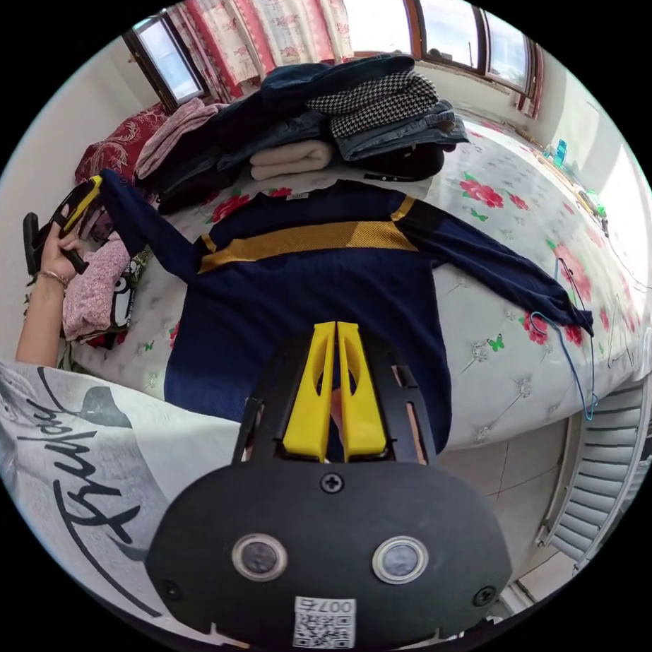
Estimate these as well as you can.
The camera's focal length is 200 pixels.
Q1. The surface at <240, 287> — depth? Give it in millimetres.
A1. Roughly 372 millimetres from the viewpoint.

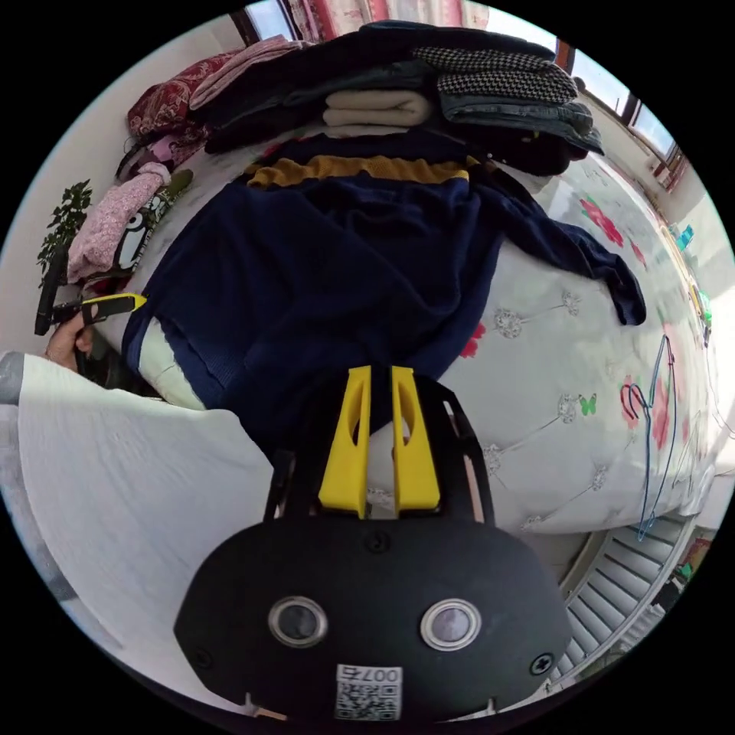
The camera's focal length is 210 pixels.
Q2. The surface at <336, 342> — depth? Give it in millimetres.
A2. Roughly 191 millimetres from the viewpoint.

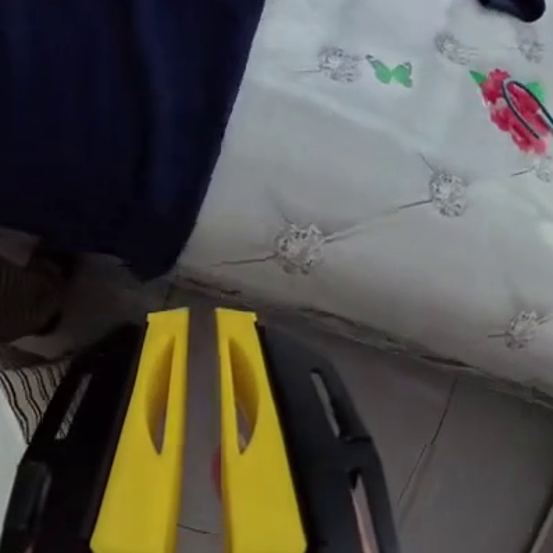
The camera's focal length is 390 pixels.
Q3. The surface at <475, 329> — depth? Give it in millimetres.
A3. Roughly 281 millimetres from the viewpoint.

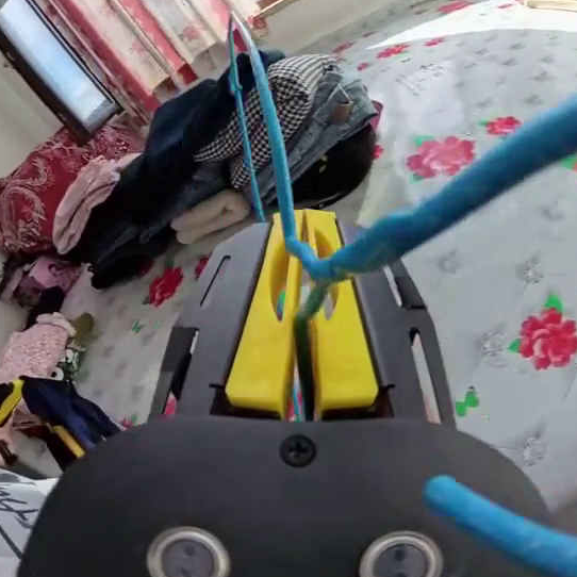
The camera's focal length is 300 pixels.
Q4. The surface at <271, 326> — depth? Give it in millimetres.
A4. Roughly 79 millimetres from the viewpoint.

